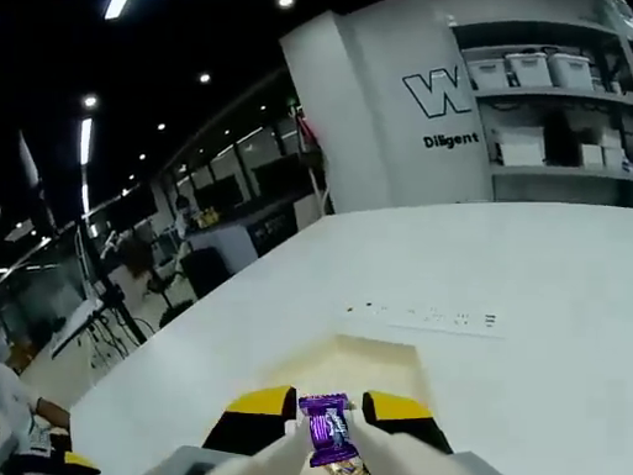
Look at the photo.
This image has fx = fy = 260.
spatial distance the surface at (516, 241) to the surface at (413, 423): 0.57 meters.
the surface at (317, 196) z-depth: 2.71 meters.
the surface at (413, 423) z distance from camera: 0.07 meters.
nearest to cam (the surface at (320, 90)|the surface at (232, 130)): The surface at (320, 90).
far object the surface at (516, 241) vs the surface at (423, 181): The surface at (423, 181).
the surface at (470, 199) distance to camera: 2.15 meters.
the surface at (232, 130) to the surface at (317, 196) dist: 2.30 meters.
